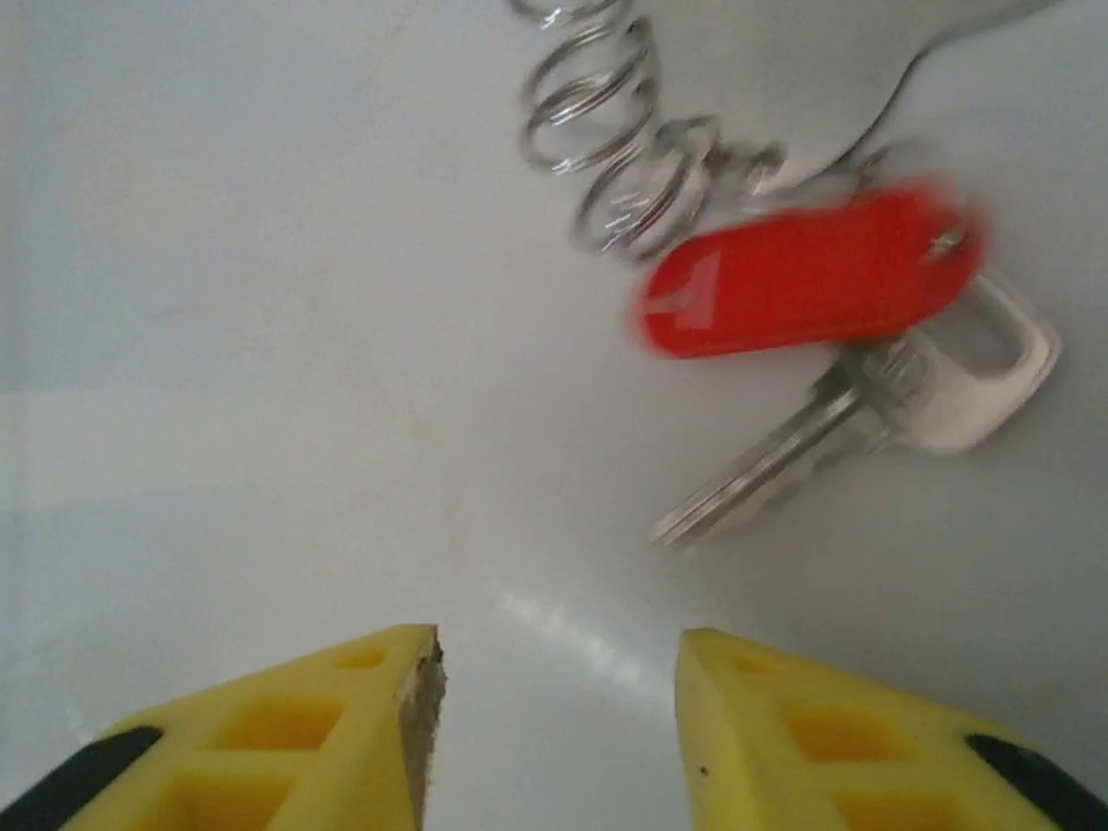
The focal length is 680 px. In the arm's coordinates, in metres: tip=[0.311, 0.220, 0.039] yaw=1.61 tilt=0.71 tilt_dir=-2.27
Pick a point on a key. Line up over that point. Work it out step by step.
Key: at (866, 421)
Going straight down, the gripper lands at: (647, 608)
Offset right in the image ≈ 0.034 m
Offset up in the image ≈ 0.033 m
Image right, in the arm's axes = (cos(yaw), sin(yaw)) = (cos(1.61), sin(1.61)) = (-0.039, 0.999)
Image up, in the arm's axes = (-sin(yaw), cos(yaw)) = (-0.999, -0.039)
Move = offset right × image right + offset up × image up = 0.034 × (-0.039, 0.999) + 0.033 × (-0.999, -0.039) = (-0.034, 0.033) m
Goal = tip + move = (0.311, 0.220) + (-0.034, 0.033) = (0.277, 0.253) m
Length of the move = √((-0.034)² + 0.033²) = 0.047 m
Already lined up (within 0.02 m)? 0.047 ≥ 0.02, so no
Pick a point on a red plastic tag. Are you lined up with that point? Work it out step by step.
Red plastic tag: at (805, 276)
Going straight down, the gripper lands at: (647, 608)
Offset right in the image ≈ 0.029 m
Offset up in the image ≈ 0.052 m
Image right, in the arm's axes = (cos(yaw), sin(yaw)) = (cos(1.61), sin(1.61)) = (-0.039, 0.999)
Image up, in the arm's axes = (-sin(yaw), cos(yaw)) = (-0.999, -0.039)
Move = offset right × image right + offset up × image up = 0.029 × (-0.039, 0.999) + 0.052 × (-0.999, -0.039) = (-0.053, 0.027) m
Goal = tip + move = (0.311, 0.220) + (-0.053, 0.027) = (0.258, 0.247) m
Length of the move = √((-0.053)² + 0.027²) = 0.059 m
Lined up (within 0.02 m)? 0.059 ≥ 0.02, so no
